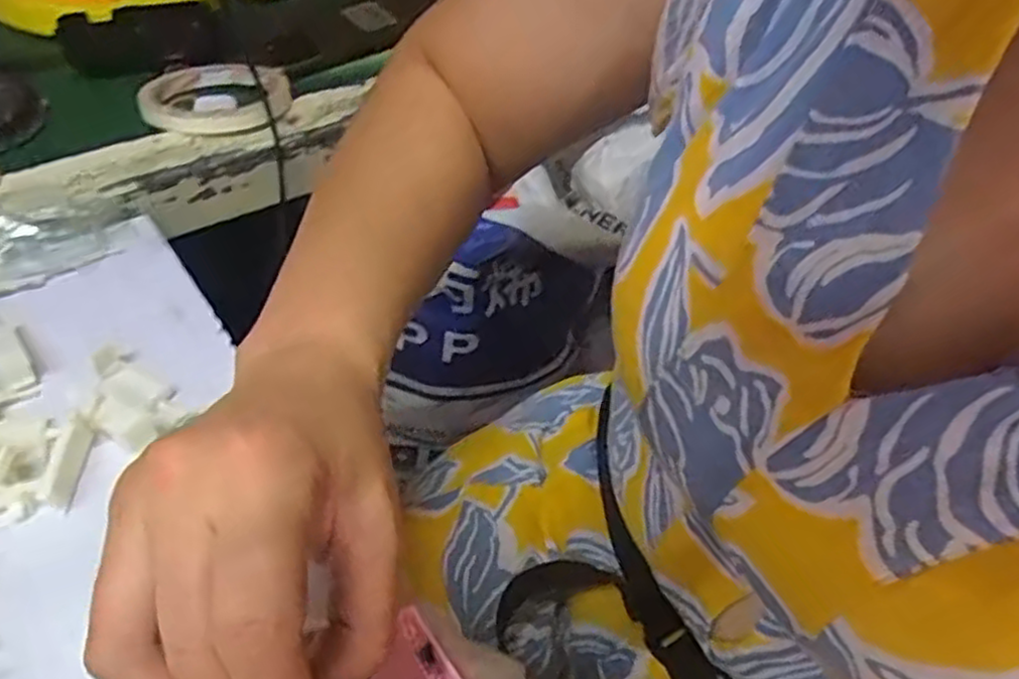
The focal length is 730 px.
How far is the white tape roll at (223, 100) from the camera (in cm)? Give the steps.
Opposite edges: (136, 103), (292, 95)
True size ≈ 10.6 cm
Size in pixels = √((292 - 136)² + (103 - 95)²) = 156 px
Depth = focal length × true size / size in pixels = 730 × 10.6 / 156 = 49.6 cm
